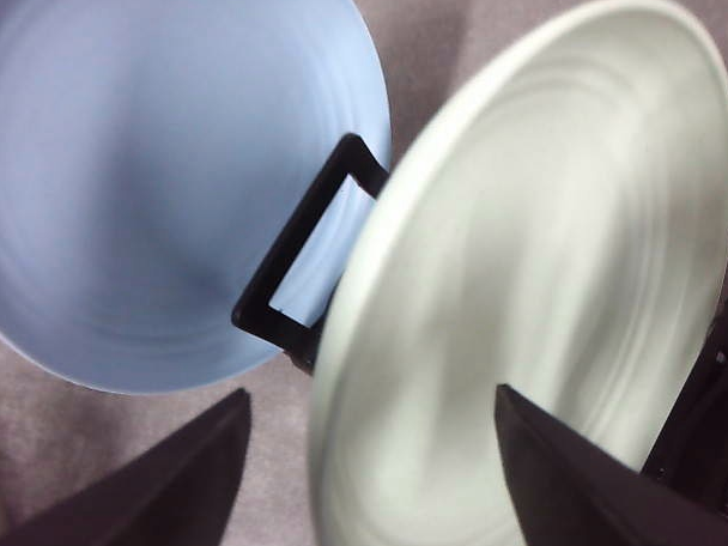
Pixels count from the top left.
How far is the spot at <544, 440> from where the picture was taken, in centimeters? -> 10
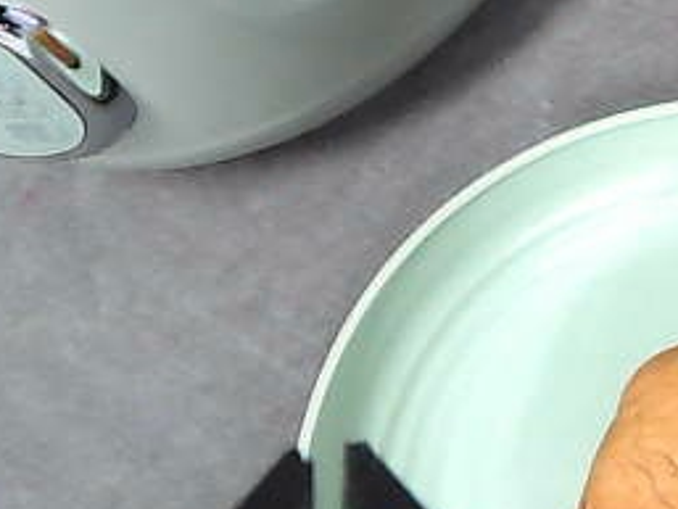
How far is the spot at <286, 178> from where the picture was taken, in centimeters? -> 36
